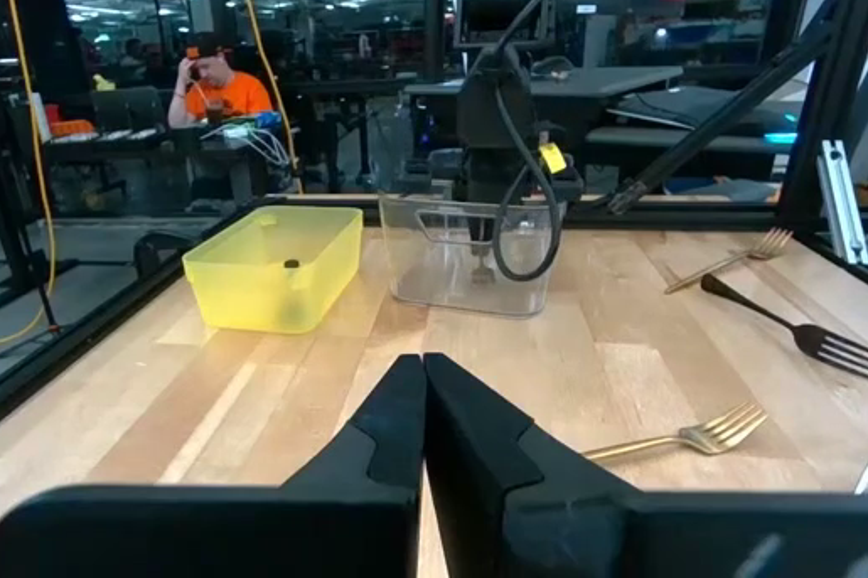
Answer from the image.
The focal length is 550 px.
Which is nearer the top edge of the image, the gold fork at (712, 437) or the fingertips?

The fingertips

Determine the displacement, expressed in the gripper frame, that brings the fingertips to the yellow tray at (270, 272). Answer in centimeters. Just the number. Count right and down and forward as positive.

-9, 10, 34

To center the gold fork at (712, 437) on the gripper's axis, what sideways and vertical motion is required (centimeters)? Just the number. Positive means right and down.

20, 15

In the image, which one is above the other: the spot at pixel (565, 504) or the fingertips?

The fingertips

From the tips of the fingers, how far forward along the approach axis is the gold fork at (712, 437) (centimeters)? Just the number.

19

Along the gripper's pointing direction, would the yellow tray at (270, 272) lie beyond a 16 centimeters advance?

Yes

